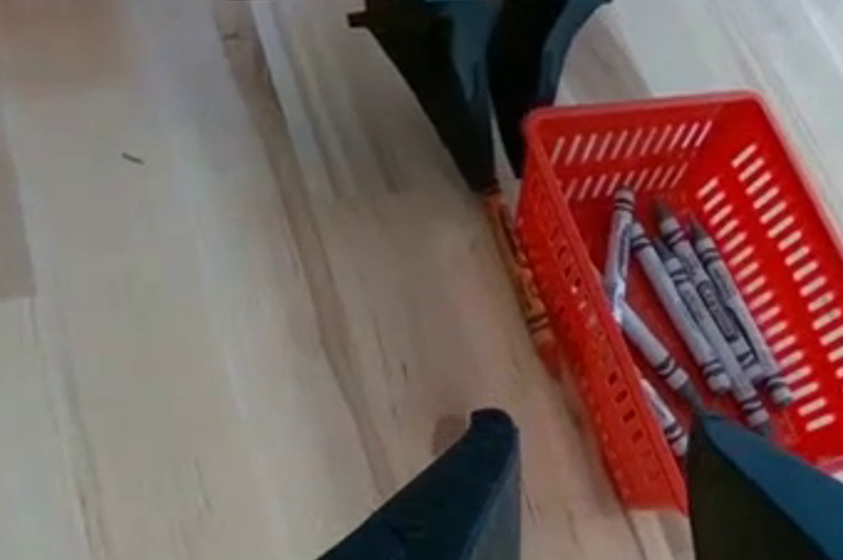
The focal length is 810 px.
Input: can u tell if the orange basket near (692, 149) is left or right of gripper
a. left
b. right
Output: b.
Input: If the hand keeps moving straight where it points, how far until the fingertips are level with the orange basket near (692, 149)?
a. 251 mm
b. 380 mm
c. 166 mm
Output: a.
